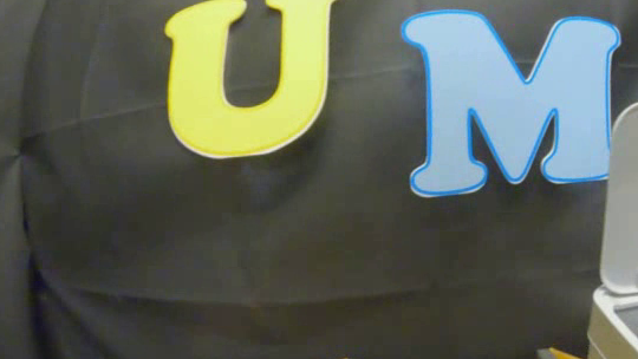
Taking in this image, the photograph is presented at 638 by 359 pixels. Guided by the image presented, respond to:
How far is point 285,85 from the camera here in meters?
0.610

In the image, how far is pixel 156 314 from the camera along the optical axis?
69.7 cm

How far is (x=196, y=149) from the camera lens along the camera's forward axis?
0.644 m

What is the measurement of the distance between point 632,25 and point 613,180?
0.483 m

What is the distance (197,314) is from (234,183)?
0.989 ft

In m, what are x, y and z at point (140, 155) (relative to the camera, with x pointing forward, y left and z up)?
(0.671, 0.352, 0.053)

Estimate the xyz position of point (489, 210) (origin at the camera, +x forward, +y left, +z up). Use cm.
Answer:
(54.2, -26.4, -5.6)

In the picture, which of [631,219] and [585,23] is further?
[585,23]

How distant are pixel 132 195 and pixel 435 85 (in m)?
0.594

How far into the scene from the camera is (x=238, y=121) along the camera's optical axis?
0.627m

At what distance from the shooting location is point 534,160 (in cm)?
51.8

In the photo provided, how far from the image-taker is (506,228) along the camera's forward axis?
1.761ft

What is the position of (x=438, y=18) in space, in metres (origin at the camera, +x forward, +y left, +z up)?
(0.540, -0.176, 0.301)

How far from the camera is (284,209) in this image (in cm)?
61.7

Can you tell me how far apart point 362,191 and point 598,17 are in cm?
55.5

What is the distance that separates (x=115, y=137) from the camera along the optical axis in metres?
0.684

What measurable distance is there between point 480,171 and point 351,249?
0.813ft

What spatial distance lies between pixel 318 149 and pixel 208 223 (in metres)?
0.246

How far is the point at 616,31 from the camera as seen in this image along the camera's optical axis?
46.8 cm

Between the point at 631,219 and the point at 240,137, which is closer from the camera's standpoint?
the point at 631,219
